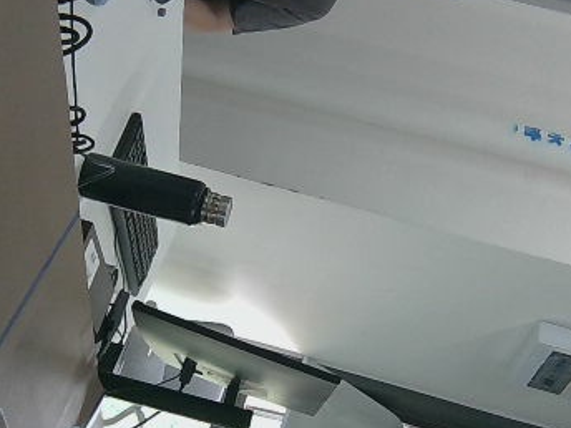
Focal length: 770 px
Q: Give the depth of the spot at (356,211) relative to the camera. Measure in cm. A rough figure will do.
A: It's about 249 cm away.
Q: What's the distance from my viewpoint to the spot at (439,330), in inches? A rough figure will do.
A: Approximately 111 in.
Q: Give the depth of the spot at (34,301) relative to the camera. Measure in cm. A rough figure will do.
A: I'd estimate 79 cm.
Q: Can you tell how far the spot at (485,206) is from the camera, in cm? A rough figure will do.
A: 255 cm.
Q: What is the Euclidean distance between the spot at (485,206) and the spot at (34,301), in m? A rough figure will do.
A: That's roughly 1.98 m.
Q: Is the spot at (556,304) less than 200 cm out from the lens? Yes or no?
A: No.
